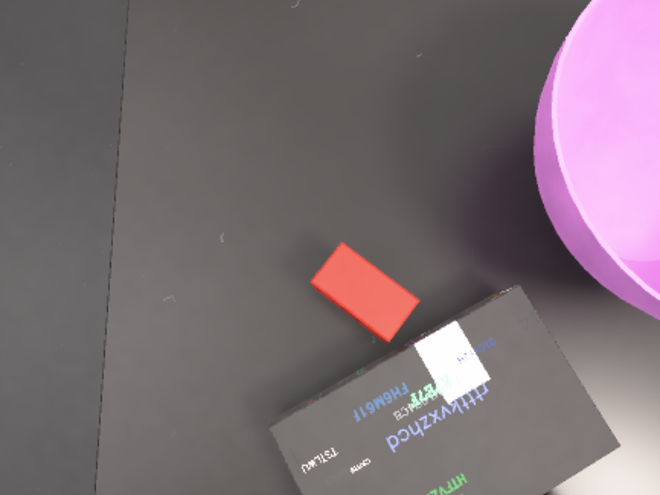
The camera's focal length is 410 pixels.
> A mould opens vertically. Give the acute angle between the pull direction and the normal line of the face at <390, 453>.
~0°
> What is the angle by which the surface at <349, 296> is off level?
~1°
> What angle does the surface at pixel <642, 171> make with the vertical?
~90°
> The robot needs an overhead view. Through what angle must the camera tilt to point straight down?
~12°
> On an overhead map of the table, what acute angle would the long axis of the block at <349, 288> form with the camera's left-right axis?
~38°
